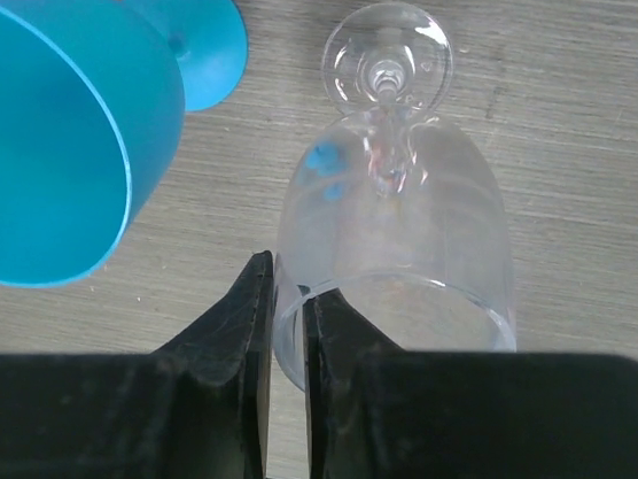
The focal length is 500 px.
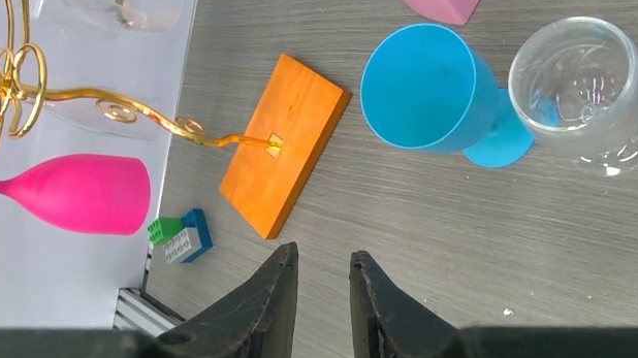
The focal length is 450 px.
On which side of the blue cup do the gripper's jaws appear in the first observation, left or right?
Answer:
right
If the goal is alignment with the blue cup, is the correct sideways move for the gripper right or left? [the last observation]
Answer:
right
